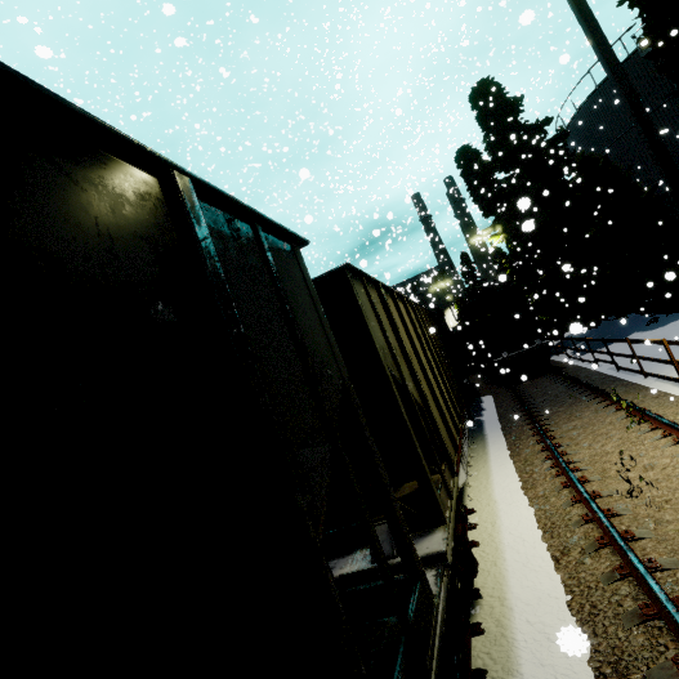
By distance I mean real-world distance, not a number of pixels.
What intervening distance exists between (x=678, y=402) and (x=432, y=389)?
277 inches

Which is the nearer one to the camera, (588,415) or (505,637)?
(505,637)

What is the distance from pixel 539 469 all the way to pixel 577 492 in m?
1.88

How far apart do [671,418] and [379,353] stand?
7.91 metres

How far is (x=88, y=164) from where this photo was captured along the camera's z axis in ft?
4.73

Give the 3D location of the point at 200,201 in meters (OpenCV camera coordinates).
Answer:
(-0.72, -0.72, 2.10)

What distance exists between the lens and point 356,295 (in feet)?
14.7

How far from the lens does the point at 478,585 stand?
219 inches

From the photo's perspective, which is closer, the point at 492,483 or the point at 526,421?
the point at 492,483

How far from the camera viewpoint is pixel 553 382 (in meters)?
17.8

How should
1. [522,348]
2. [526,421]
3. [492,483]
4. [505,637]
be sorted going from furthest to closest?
[522,348]
[526,421]
[492,483]
[505,637]

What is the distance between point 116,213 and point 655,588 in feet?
18.0

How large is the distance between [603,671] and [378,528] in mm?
2283

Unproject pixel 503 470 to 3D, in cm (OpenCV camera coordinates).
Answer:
(377, 300, 967)

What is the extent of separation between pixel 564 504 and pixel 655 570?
2.31 meters

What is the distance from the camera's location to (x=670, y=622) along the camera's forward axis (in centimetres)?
385

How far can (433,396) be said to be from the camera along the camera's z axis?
6.77 meters

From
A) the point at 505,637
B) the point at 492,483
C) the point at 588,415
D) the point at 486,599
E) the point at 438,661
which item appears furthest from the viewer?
the point at 588,415

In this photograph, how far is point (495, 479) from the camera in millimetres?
9184

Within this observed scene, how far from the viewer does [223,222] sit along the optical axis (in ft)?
7.39

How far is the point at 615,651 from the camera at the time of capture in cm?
394

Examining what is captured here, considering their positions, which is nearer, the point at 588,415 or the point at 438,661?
the point at 438,661

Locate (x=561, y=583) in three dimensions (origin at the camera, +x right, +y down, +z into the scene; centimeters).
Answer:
(272, 298, 521)
